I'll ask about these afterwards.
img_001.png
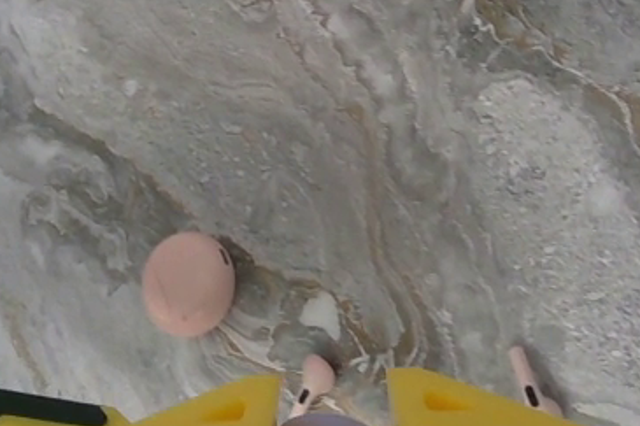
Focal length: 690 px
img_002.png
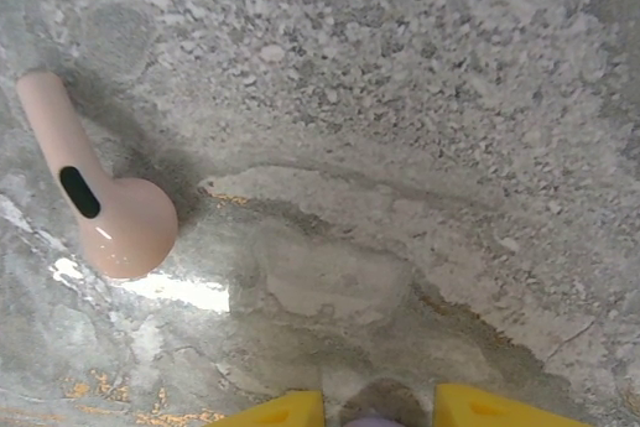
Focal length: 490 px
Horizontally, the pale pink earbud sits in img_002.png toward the left.
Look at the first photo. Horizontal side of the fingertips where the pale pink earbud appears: right
